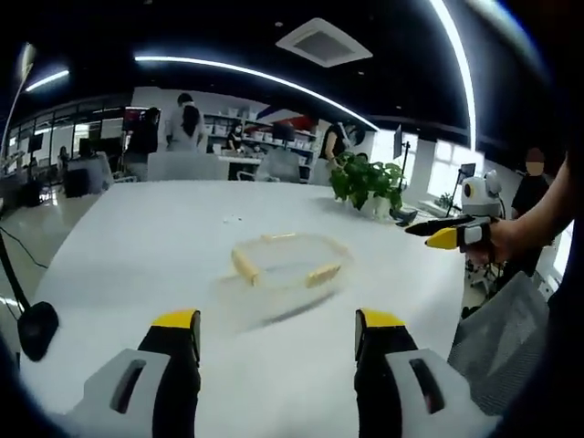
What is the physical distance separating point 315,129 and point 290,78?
9.381 ft

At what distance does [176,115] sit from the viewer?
6.019 feet

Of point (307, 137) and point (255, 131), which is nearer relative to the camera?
point (255, 131)

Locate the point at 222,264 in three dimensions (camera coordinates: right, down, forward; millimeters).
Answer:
(-116, 79, 335)

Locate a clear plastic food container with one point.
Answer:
[287, 266]

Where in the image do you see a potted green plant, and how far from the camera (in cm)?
(368, 182), 74.1 cm

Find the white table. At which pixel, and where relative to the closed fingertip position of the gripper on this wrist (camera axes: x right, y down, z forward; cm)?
[146, 246], offset (-28.6, 0.3, 19.9)

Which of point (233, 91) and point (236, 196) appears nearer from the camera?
point (236, 196)

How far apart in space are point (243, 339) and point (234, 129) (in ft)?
15.414

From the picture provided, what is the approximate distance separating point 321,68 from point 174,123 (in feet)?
9.375

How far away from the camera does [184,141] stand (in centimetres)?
200.6

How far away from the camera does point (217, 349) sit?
0.568 ft

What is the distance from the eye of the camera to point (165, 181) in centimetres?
89.8

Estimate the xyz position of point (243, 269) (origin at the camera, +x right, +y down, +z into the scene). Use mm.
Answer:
(-53, 60, 232)

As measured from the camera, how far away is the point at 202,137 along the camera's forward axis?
224.3cm

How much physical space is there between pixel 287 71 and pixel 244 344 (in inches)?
173.19

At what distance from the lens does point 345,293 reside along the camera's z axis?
31.4 centimetres

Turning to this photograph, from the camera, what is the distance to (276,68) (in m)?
3.070

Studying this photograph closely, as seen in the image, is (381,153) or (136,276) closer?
(136,276)

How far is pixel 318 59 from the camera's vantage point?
85.40 inches
